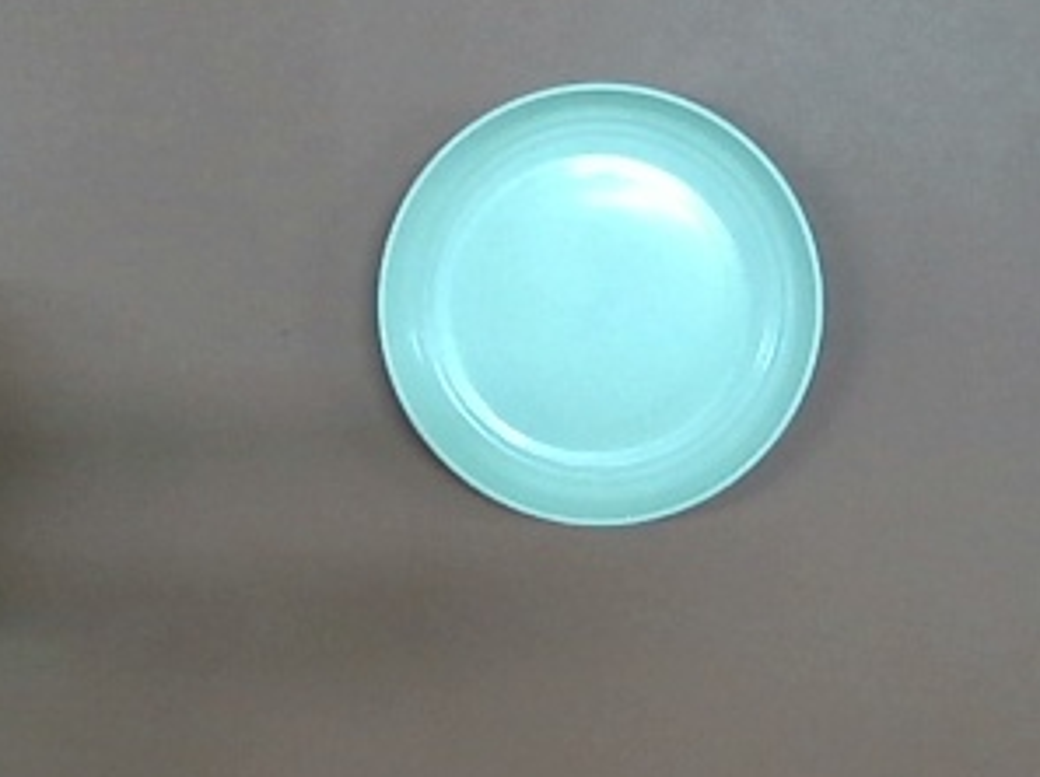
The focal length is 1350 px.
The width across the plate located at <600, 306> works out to 19.8 centimeters.
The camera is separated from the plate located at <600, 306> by 61.4 centimeters.
